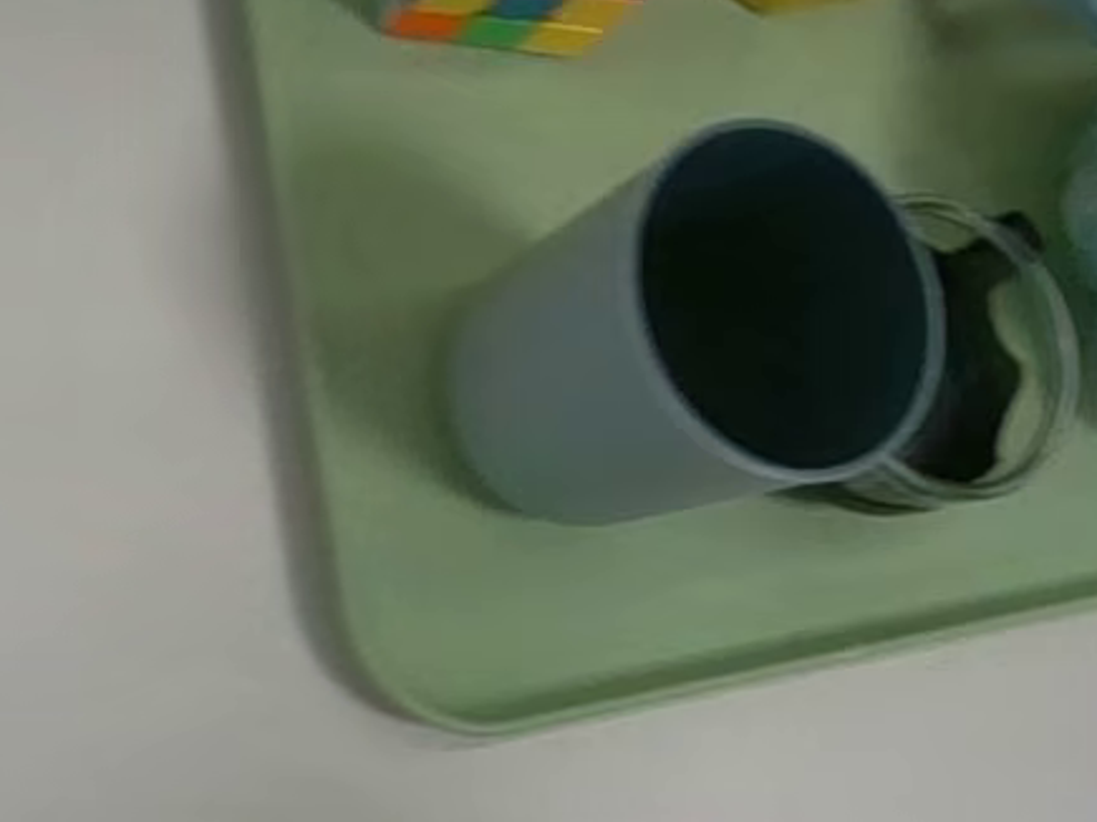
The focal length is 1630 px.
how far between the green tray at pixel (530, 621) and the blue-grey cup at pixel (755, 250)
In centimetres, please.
Approximately 10.6 centimetres.

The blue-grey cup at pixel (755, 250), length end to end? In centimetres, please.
Approximately 11.1 centimetres.

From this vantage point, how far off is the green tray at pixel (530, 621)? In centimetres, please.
Approximately 39.0 centimetres.

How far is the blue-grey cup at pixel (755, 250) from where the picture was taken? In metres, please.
Approximately 0.357 metres.

